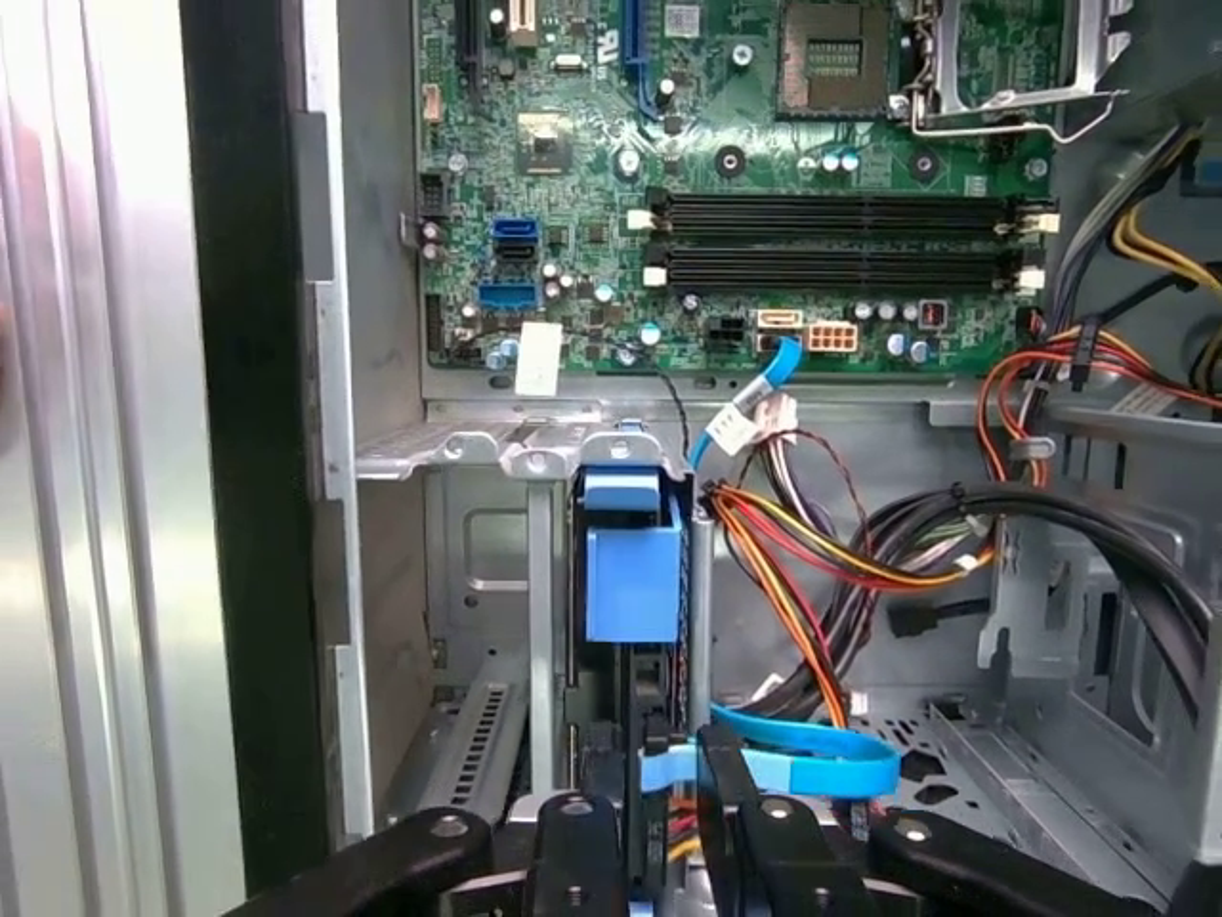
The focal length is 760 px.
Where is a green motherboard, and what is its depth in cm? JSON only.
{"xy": [592, 128], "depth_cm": 28.9}
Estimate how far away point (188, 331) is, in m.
0.320
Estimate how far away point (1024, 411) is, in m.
0.292
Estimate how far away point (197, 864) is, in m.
0.358
